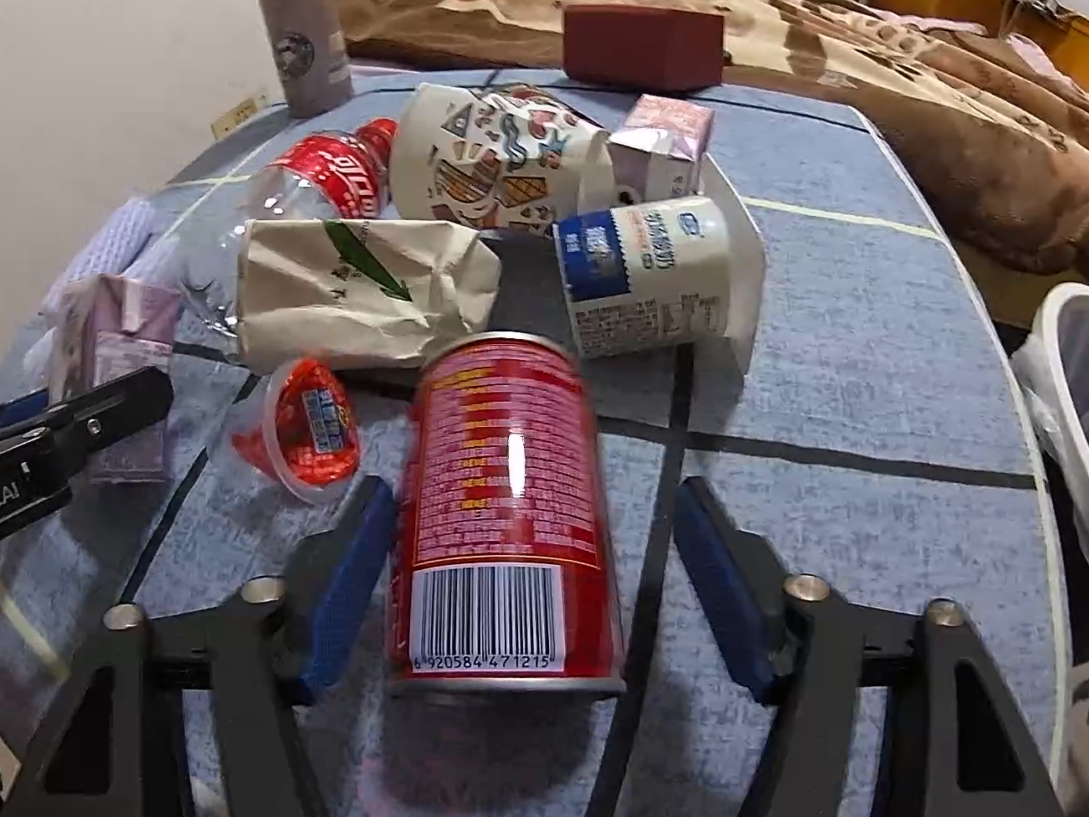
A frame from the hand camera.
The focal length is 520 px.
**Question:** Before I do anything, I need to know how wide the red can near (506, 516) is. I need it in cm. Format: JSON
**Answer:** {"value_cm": 4.4}

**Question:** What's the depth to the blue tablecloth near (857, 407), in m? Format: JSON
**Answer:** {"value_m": 0.158}

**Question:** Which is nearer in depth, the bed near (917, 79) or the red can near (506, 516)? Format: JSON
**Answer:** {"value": "red can"}

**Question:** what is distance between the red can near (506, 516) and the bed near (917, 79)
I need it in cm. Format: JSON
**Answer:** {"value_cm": 98.4}

